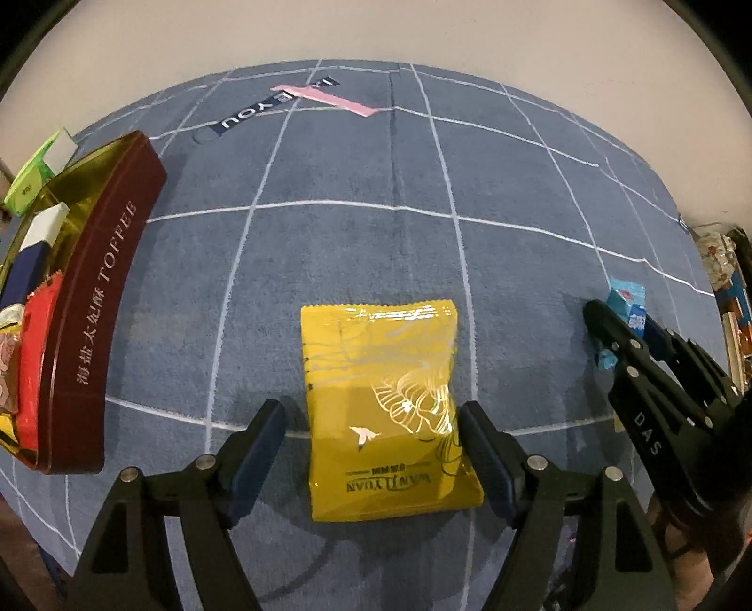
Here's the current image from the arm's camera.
Operator: how wide would u say the yellow snack packet near (387, 455) is
(Unit: cm) Return JSON.
Robot: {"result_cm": 6}
Operator: Which of the yellow snack packet near (387, 455) and the pink strip near (314, 94) is the camera farther from? Return JSON.
Robot: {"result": "pink strip"}
